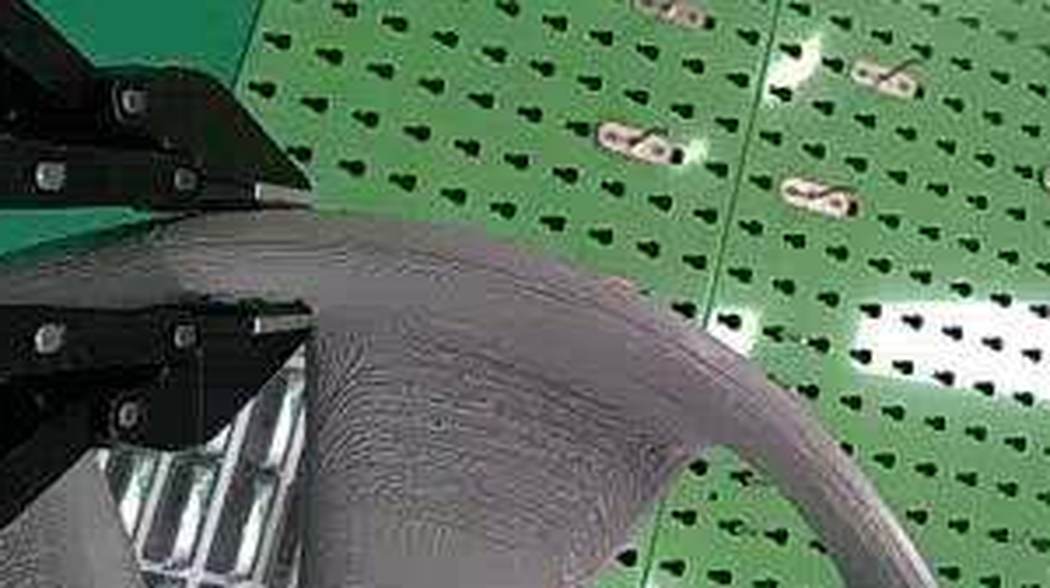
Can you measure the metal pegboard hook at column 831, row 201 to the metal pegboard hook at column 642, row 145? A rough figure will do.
0.21 metres
